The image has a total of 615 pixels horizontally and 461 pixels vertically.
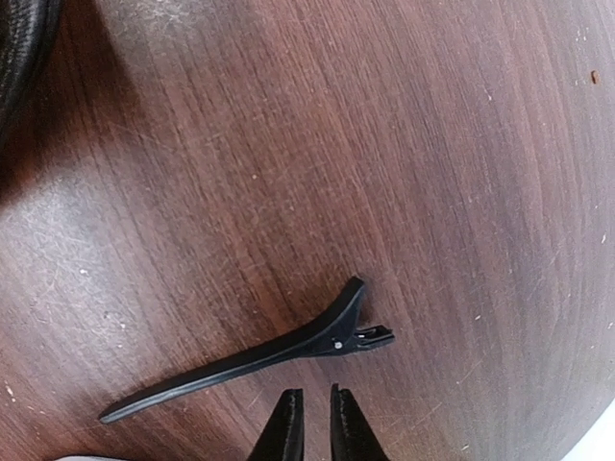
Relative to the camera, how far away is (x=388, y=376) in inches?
5.07

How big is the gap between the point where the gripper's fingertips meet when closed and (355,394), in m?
0.040

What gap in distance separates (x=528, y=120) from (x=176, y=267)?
6.36 inches

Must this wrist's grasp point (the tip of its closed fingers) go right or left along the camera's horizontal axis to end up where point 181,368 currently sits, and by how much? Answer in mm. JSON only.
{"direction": "left", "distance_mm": 48}

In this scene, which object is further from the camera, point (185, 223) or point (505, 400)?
point (505, 400)

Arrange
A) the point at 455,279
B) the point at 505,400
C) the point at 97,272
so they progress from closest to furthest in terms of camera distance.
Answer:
the point at 97,272
the point at 455,279
the point at 505,400

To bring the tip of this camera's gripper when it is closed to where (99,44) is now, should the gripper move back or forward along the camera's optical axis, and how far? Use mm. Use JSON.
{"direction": "back", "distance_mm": 17}

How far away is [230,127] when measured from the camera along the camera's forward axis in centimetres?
9.3

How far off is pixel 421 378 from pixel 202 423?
0.323ft

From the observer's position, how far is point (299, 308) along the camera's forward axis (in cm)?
11.0

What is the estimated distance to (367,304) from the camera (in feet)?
0.386

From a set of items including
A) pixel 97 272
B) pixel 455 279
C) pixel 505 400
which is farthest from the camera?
pixel 505 400

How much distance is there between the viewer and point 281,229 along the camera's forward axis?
0.103 metres

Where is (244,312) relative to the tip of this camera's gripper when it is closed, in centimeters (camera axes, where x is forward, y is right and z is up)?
(1.3, -2.4, 2.6)

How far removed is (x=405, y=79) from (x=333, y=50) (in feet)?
0.091

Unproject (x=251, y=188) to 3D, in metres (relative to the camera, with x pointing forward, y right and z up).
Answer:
(0.098, -0.019, 0.012)

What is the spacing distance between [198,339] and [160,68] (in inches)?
3.48

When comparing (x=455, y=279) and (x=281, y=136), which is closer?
(x=281, y=136)

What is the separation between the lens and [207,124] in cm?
9.1

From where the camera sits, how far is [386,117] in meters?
0.106

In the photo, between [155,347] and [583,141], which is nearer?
[155,347]

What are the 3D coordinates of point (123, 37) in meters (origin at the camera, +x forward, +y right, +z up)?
(0.077, -0.058, 0.059)

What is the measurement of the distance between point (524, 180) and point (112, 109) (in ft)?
0.551

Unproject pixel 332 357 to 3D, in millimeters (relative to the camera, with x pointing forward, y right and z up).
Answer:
(118, 8, -49)

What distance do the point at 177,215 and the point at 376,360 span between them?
9.4cm

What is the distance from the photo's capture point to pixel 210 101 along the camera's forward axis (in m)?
0.089

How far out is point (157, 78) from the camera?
3.28 inches
